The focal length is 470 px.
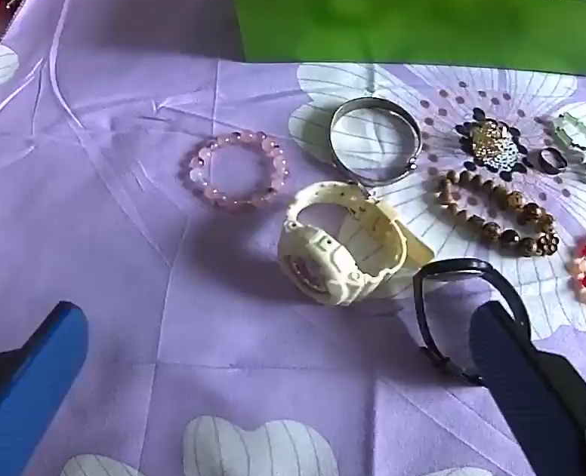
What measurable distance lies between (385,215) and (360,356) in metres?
0.075

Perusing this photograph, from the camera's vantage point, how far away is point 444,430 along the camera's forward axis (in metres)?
0.214

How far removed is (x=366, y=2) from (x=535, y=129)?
0.471 ft

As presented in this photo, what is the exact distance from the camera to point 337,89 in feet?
0.977

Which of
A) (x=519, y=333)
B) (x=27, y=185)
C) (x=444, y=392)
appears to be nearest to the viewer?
(x=519, y=333)

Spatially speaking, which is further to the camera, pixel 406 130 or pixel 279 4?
pixel 406 130

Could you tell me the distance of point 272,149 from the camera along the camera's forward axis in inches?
10.96

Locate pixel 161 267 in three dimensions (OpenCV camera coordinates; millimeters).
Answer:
(-73, 18, 254)

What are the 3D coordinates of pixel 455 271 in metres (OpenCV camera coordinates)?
(0.080, 0.018, 0.219)

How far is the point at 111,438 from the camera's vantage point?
219 mm

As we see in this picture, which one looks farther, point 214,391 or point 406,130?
point 406,130

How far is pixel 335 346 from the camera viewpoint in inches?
9.26

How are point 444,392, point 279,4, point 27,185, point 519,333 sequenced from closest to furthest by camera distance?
point 519,333 < point 444,392 < point 279,4 < point 27,185

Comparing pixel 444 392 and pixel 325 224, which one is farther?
pixel 325 224

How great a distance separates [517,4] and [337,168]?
159 millimetres

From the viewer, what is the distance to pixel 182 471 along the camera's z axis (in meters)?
0.211

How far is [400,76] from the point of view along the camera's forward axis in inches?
11.83

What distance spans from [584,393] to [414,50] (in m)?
0.268

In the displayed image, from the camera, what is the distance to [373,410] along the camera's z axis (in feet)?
0.725

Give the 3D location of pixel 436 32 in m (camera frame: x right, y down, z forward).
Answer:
(0.096, -0.132, 0.272)

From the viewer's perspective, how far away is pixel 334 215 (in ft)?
0.866

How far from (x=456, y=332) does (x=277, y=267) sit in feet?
0.339

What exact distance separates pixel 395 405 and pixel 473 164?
0.501 ft
